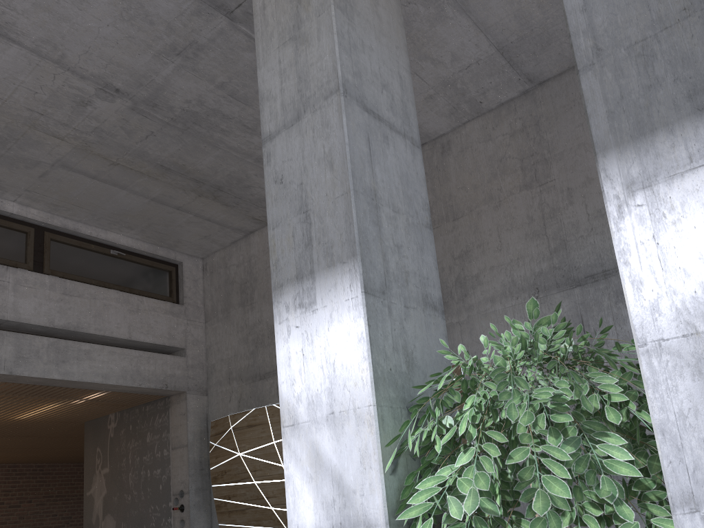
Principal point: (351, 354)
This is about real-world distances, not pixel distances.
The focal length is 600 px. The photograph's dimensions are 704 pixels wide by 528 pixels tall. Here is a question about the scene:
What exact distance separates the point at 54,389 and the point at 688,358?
684 centimetres

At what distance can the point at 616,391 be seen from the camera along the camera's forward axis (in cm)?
146

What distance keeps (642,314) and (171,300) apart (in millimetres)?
7111

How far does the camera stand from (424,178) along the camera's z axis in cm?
239

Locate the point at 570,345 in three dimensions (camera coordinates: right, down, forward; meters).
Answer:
(0.59, -0.03, 1.63)

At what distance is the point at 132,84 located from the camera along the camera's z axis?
485 centimetres

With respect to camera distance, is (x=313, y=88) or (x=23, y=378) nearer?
(x=313, y=88)

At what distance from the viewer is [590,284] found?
15.9ft

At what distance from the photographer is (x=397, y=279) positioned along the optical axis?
2.06m

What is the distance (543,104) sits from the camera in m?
5.30

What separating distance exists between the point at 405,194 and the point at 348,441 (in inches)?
38.2

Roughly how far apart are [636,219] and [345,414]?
3.15 feet

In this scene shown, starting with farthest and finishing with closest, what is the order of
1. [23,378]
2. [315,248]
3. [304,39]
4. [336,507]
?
[23,378] > [304,39] > [315,248] > [336,507]

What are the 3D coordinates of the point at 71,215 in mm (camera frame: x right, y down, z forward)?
(-3155, -1565, 6772)

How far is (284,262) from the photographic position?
2.13 m

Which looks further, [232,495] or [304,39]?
[232,495]

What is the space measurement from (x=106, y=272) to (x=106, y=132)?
216 cm

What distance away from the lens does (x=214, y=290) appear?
797 centimetres

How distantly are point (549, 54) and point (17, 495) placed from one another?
1325cm

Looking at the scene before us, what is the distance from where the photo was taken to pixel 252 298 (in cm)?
746

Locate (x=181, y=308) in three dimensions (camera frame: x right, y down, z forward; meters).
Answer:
(-2.20, -0.60, 7.77)

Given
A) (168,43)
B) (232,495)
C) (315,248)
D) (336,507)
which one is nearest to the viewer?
(336,507)

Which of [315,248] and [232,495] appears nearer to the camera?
[315,248]
